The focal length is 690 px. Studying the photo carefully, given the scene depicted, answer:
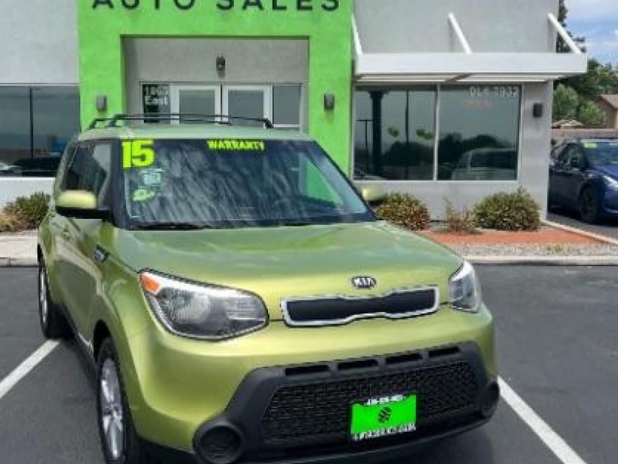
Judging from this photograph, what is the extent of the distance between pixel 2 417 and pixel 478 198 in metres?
10.9

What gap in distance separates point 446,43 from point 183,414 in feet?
38.9

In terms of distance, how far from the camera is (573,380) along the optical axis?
518 cm

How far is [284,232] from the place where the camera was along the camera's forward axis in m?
3.72

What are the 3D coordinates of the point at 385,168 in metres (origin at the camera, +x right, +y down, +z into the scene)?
(1.47, -1.23, 13.55)

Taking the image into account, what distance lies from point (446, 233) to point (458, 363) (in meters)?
9.04

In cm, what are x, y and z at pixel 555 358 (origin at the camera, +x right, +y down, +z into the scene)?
(199, 103, 570)

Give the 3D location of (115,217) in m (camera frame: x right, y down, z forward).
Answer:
(-1.07, -0.08, 3.76)

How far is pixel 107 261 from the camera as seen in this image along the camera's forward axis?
3.58 meters

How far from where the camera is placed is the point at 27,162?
528 inches

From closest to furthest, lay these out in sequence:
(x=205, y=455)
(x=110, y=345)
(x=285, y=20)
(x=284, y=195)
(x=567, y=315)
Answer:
(x=205, y=455), (x=110, y=345), (x=284, y=195), (x=567, y=315), (x=285, y=20)

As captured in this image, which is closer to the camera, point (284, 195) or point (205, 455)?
point (205, 455)

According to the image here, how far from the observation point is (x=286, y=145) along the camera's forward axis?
452 cm

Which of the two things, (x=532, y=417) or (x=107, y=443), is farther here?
(x=532, y=417)

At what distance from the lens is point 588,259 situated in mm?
9952

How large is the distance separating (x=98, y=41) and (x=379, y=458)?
10.2m

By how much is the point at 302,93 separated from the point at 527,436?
10001 mm

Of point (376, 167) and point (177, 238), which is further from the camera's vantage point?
point (376, 167)

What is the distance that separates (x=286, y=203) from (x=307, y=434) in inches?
63.4

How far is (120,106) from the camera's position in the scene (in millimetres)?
11743

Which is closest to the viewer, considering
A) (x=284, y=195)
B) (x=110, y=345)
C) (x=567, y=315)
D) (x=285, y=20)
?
(x=110, y=345)

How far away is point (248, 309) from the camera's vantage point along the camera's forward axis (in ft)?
9.68

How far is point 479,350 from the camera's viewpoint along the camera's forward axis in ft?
10.8
